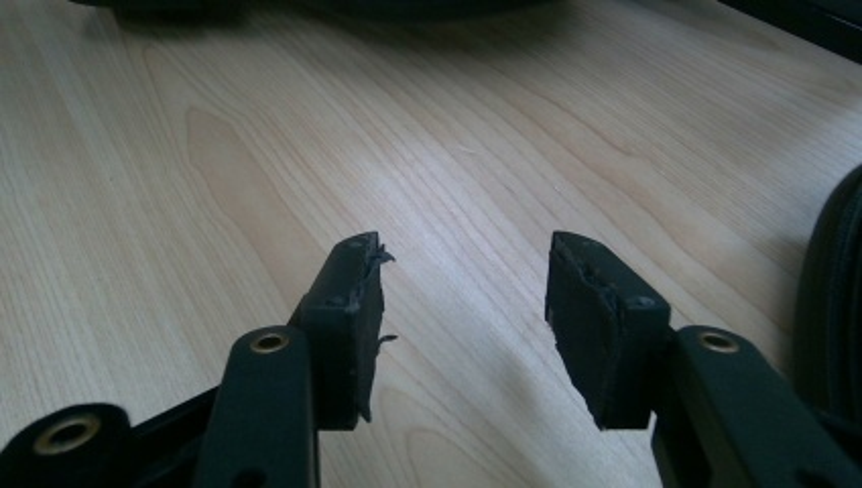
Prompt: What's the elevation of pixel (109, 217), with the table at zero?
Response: 0.0cm

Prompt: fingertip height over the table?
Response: 4.0cm

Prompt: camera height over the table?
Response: 14.4cm

